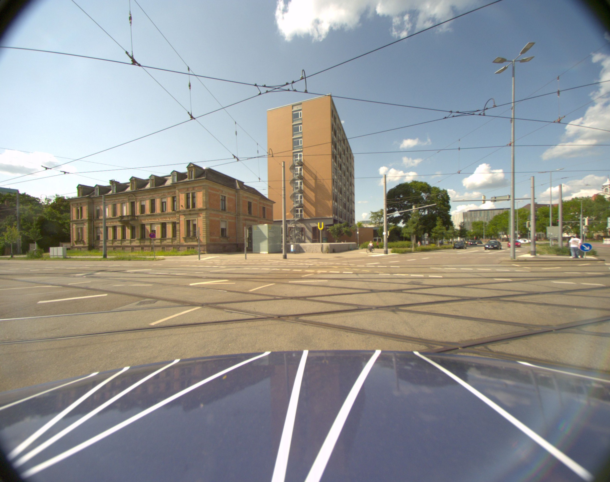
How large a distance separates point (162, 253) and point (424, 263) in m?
31.8

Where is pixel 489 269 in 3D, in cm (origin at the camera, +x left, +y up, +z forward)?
(-1060, -152, 1240)

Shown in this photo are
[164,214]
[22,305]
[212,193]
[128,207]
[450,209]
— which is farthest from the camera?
[450,209]

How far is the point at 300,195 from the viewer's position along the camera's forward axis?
56102 mm

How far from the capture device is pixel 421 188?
61.8 metres

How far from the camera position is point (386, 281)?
9225 mm

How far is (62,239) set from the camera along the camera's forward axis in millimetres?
49519

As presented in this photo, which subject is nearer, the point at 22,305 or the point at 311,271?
the point at 22,305

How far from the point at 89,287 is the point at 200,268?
5918 millimetres

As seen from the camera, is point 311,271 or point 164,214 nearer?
point 311,271

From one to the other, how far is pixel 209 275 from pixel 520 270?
1722cm

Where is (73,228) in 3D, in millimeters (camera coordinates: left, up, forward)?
(47311, 2989, 43488)

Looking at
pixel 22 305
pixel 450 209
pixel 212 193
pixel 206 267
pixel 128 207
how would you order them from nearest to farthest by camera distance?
pixel 22 305, pixel 206 267, pixel 212 193, pixel 128 207, pixel 450 209

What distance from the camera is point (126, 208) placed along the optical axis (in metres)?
38.8

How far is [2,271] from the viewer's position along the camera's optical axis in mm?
14828

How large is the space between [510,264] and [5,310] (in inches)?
926

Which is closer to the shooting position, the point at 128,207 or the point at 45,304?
the point at 45,304

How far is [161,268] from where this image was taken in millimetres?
14927

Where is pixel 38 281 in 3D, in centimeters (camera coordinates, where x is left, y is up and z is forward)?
(1270, -182, 1017)

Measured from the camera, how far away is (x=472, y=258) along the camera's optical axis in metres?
22.0

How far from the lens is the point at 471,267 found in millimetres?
13871

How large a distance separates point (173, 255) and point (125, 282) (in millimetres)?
20199

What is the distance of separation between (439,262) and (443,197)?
4862 centimetres
